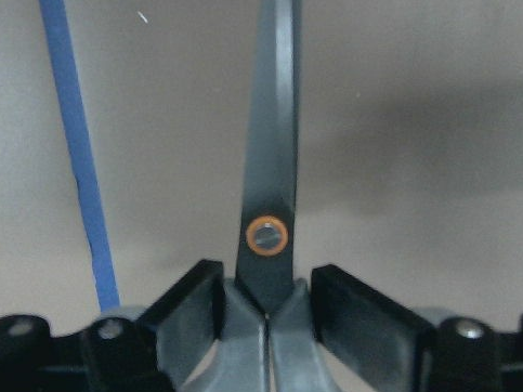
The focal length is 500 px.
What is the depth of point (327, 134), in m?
0.200
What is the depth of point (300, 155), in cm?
20.1
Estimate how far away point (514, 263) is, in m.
0.207
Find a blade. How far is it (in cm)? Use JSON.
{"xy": [263, 275], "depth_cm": 13.7}
